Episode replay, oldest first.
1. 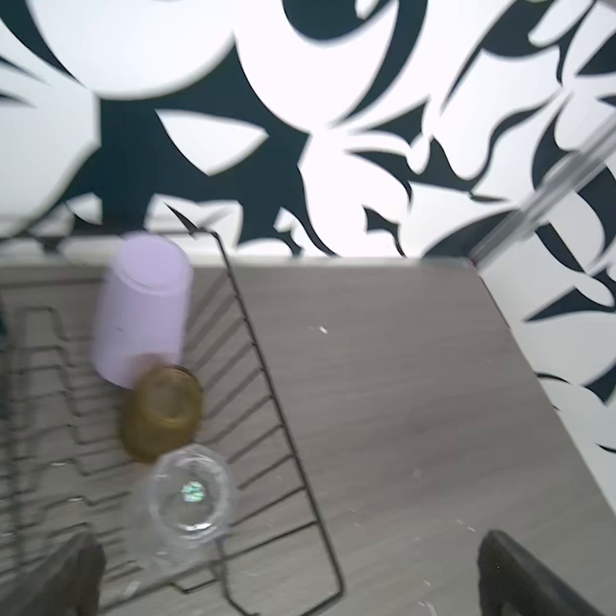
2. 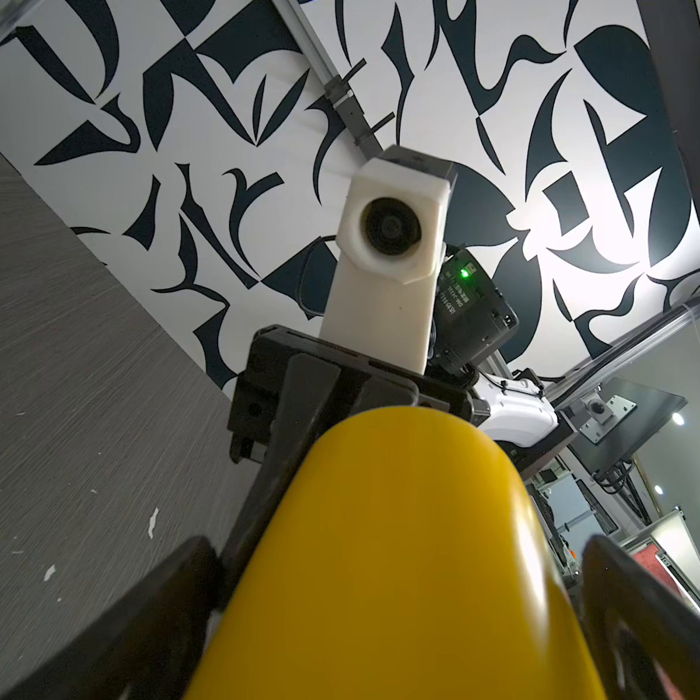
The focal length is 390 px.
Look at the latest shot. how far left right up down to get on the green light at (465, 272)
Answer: right 1.7 inches, then up 0.6 inches
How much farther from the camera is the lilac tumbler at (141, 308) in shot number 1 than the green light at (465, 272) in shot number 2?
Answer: 2.9 inches
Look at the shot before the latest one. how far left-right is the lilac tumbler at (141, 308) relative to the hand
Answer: left 4.3 inches
